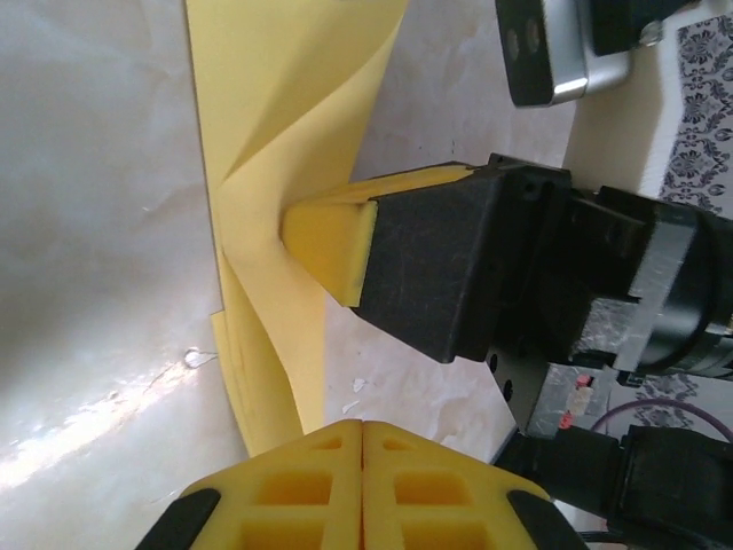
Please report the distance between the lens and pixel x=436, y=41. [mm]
215 millimetres.

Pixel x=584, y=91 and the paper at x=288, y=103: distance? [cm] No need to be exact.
9 centimetres.

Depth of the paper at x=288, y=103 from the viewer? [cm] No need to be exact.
15 centimetres.

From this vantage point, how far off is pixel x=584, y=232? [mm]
124 millimetres.

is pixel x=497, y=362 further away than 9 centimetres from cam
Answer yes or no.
Yes.

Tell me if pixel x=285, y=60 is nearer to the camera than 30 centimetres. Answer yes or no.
Yes.

